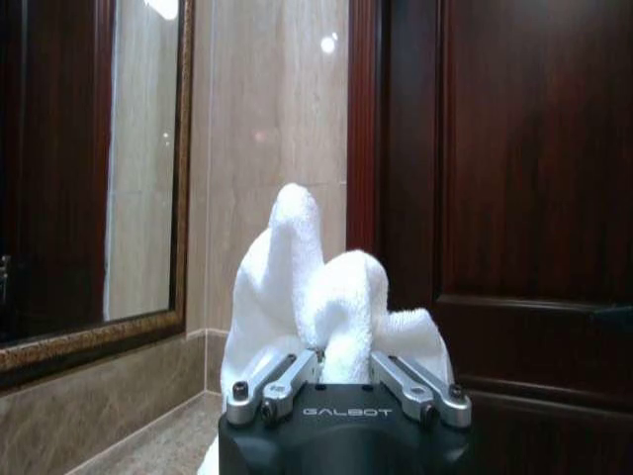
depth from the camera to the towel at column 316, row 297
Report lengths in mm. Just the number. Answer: 189
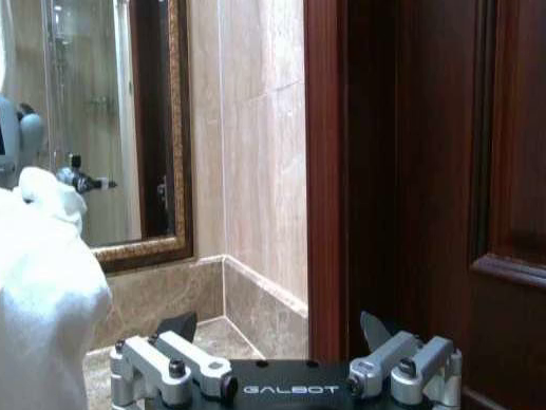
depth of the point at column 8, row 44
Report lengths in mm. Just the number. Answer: 2028
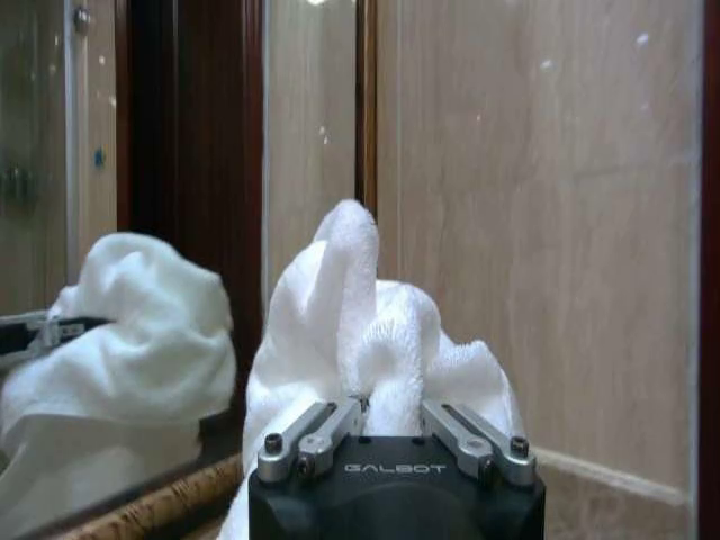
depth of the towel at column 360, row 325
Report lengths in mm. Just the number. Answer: 192
